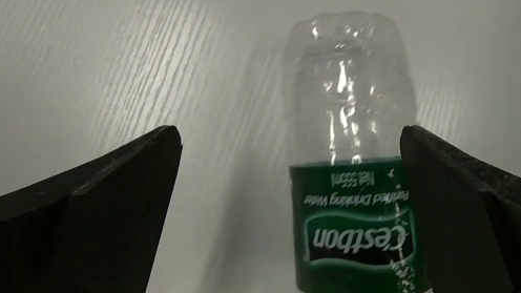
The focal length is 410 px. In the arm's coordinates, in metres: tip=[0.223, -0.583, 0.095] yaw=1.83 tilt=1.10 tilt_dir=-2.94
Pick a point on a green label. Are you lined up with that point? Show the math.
Green label: pixel (359, 235)
Going straight down, the gripper lands at: (280, 147)
Error right in the image ≈ 0.028 m
Error up in the image ≈ -0.038 m
Image right, in the arm's axes = (cos(yaw), sin(yaw)) = (cos(1.83), sin(1.83)) = (-0.256, 0.967)
Image up, in the arm's axes = (-sin(yaw), cos(yaw)) = (-0.967, -0.256)
Move = error right × image right + error up × image up = 0.028 × (-0.256, 0.967) + (-0.038) × (-0.967, -0.256) = (0.030, 0.037) m
Goal = tip + move = (0.223, -0.583) + (0.030, 0.037) = (0.253, -0.546) m
Length of the move = √(0.030² + 0.037²) = 0.048 m
Lined up (within 0.02 m)? 0.048 ≥ 0.02, so no
